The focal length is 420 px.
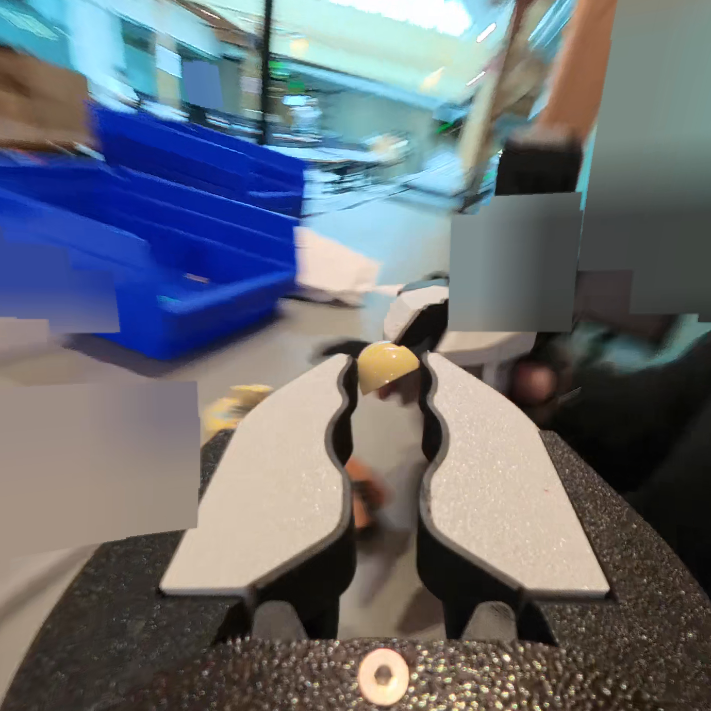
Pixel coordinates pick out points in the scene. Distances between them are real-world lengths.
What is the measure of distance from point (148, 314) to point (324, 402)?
0.949 feet

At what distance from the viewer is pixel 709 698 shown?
43 mm

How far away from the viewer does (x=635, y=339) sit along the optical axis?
2.675 ft

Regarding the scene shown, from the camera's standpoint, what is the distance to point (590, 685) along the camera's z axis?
42 mm

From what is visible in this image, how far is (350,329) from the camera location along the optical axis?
0.498m

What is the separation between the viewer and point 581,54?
139.0cm

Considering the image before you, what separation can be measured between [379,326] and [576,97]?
1419 mm

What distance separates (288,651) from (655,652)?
0.157ft

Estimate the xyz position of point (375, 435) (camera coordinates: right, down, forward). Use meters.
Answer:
(0.016, 0.066, 0.317)

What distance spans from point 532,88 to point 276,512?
639.2 cm

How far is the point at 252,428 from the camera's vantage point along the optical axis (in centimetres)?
9.5

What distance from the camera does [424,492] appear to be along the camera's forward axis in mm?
76

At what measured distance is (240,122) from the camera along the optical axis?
4962 millimetres

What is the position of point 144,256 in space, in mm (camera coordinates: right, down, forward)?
(-148, -66, 318)

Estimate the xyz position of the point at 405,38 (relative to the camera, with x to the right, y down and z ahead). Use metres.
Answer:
(0.631, -3.686, 5.313)

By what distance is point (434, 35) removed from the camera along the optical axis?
5241mm

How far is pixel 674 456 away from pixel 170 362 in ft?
1.263
